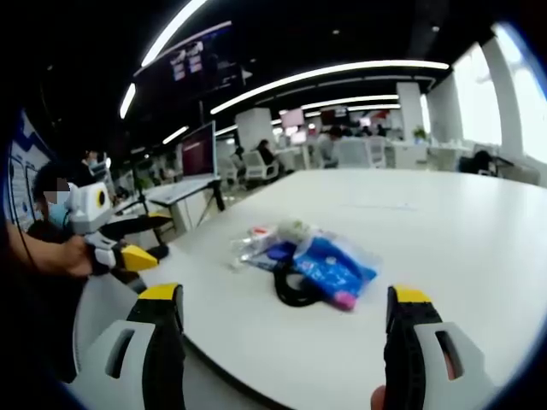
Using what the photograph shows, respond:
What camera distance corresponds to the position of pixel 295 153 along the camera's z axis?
12.631 feet

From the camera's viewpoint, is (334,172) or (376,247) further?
(334,172)

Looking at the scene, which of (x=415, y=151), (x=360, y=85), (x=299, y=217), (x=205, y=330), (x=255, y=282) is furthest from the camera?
(x=360, y=85)

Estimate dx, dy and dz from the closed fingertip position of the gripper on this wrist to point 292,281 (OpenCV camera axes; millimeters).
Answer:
(8, 81, 188)

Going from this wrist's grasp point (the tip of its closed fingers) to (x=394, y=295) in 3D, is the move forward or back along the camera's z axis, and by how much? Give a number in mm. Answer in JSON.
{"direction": "back", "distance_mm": 45}

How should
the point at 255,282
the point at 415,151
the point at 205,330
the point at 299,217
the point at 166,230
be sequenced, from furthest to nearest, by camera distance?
the point at 415,151, the point at 166,230, the point at 299,217, the point at 255,282, the point at 205,330

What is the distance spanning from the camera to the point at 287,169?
381.2cm

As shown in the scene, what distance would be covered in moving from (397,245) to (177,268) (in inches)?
21.49

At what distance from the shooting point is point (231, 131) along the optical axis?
4990 millimetres

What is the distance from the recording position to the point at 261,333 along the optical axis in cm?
22.1

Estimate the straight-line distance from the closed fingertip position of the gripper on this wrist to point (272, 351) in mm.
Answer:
156

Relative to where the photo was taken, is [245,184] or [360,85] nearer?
[245,184]

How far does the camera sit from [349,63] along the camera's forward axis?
9.366 ft

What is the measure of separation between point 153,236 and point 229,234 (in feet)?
4.686

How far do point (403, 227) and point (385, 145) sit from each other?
304.7cm

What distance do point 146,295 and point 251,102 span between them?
232.85 inches

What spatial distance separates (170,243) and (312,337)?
56.2 cm

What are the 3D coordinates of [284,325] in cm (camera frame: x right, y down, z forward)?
(0.3, 17.6, 23.2)

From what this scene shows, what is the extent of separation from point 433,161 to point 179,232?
4.692 meters

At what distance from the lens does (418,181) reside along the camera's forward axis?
27.34 inches

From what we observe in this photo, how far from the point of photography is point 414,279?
0.242 m

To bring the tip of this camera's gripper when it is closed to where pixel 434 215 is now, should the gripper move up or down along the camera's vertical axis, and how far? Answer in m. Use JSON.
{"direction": "up", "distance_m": 0.032}

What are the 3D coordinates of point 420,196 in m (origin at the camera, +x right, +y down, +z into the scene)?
(0.528, -0.045, 0.544)

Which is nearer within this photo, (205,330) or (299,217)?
(205,330)

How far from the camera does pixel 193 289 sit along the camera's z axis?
1.074 feet

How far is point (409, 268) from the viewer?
10.63 inches

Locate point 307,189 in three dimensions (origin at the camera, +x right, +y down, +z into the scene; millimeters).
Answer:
(119, -89, 858)
